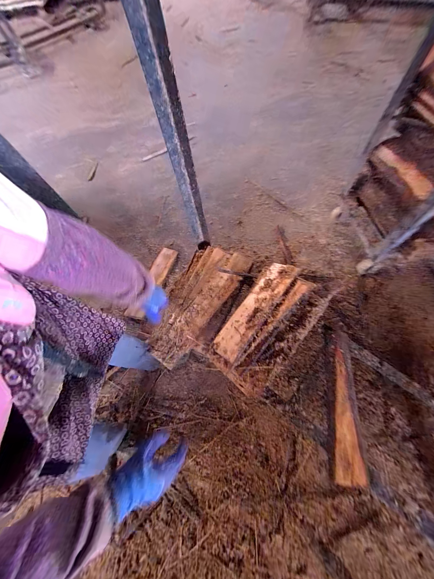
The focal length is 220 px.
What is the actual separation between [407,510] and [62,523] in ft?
3.215

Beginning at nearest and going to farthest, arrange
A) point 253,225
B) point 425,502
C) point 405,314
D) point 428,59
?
point 428,59 → point 425,502 → point 405,314 → point 253,225

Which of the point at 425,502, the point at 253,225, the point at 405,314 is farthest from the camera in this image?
the point at 253,225

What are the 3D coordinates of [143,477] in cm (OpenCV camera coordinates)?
(-13.2, 33.7, 39.1)

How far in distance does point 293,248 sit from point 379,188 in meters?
0.495

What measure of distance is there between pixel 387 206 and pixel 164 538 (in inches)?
68.43

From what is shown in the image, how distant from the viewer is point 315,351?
1.085 meters

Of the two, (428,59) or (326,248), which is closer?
(428,59)

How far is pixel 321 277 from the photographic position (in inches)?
49.10

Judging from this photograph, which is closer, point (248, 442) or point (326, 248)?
point (248, 442)

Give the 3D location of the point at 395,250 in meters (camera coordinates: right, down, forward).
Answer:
(0.881, -0.195, 1.079)

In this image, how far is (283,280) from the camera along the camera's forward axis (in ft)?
3.048

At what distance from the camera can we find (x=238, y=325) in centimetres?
86.6

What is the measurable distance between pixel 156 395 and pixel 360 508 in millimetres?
961

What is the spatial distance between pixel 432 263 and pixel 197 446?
1599 millimetres

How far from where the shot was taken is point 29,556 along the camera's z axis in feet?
0.872

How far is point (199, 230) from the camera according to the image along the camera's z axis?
38.53 inches

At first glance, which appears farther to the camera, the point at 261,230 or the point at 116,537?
the point at 261,230

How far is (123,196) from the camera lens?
1715mm

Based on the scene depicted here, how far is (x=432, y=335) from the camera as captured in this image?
1.103 m

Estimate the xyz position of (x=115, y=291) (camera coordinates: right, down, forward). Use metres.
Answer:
(-0.212, 0.005, 0.457)

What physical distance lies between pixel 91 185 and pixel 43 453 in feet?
6.694

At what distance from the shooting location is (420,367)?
1.034m
